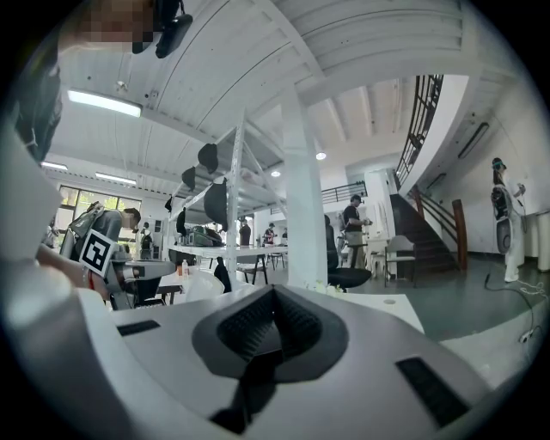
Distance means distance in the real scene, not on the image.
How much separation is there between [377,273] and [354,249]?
6.406 ft

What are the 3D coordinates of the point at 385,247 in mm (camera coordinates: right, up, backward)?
(1864, -453, -1826)

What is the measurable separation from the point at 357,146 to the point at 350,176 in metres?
1.405

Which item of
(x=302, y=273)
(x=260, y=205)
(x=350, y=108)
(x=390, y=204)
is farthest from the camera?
(x=350, y=108)

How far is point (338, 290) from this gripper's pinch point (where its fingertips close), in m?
0.666

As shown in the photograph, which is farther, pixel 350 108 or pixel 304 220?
pixel 350 108

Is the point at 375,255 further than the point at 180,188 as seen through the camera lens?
Yes

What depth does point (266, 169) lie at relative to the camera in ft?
4.404

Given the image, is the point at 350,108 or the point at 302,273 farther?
the point at 350,108

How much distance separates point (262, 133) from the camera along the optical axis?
921 mm

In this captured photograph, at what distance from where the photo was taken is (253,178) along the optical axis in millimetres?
780

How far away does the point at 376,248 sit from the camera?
2.155 metres

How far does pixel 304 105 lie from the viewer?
117.7 cm

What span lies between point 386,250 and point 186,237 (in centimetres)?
301.7

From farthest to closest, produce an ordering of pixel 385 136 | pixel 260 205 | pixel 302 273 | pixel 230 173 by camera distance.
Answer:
pixel 385 136 > pixel 260 205 > pixel 302 273 > pixel 230 173

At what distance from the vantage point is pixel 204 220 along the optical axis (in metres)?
1.709

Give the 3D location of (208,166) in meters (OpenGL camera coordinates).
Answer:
(-0.496, 0.395, -0.836)

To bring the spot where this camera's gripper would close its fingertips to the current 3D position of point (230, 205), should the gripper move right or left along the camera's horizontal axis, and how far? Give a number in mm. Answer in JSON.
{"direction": "left", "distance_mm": 219}

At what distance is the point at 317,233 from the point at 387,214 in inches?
89.29

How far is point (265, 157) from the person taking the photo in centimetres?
116.8

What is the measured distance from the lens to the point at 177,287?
1028 mm

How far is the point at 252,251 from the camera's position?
71.1 cm

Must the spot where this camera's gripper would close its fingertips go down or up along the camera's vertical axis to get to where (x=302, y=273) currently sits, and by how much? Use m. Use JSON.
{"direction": "down", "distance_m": 0.304}

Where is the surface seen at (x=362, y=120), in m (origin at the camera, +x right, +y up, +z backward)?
(3.281, 3.853, -3.714)

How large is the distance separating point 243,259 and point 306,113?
6.277 ft

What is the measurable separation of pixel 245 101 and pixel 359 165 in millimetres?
5671

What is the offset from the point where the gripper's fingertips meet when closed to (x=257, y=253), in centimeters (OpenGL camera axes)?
(-10.6, -13.5, -63.0)
